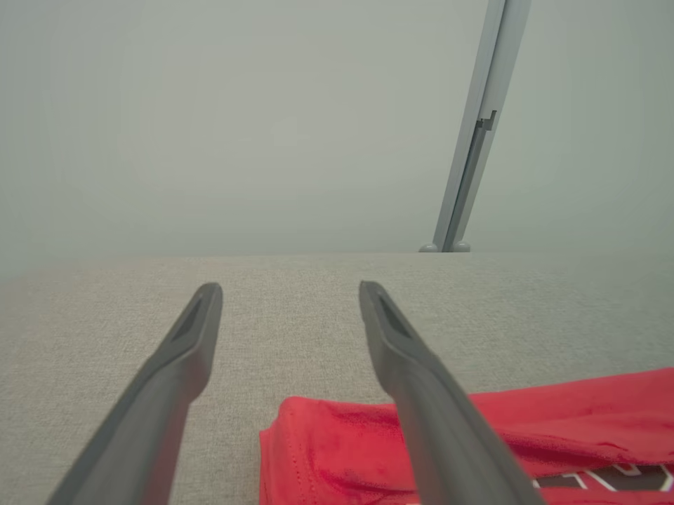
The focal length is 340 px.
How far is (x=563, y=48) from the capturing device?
632mm

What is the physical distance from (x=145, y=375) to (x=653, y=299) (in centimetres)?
47.2

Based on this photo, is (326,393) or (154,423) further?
(326,393)

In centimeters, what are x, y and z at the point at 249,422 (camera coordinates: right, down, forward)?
(-5.3, 10.4, 20.0)

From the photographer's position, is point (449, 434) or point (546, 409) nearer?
point (449, 434)

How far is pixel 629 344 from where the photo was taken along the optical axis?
0.293 metres

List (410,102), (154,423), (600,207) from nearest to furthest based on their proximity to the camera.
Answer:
(154,423) < (410,102) < (600,207)

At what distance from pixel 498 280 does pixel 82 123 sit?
2.098ft

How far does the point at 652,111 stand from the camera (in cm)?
71.0

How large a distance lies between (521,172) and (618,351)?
51.9cm

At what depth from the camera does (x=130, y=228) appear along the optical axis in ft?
1.970

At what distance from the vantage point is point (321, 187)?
648 mm

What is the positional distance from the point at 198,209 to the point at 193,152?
0.102m

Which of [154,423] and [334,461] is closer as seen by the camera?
[154,423]

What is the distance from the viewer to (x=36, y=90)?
1.563ft

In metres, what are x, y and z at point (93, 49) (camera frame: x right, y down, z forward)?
(-0.364, -0.307, 0.476)

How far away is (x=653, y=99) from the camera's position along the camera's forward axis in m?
0.700

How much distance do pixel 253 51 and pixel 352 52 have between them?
159mm

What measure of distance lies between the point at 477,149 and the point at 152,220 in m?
0.628

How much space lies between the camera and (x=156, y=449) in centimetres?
5.6

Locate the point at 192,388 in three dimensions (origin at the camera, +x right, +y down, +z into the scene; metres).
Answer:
(-0.034, 0.032, 0.076)

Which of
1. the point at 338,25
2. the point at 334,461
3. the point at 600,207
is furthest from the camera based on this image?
the point at 600,207

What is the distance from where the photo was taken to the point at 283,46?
53.8cm
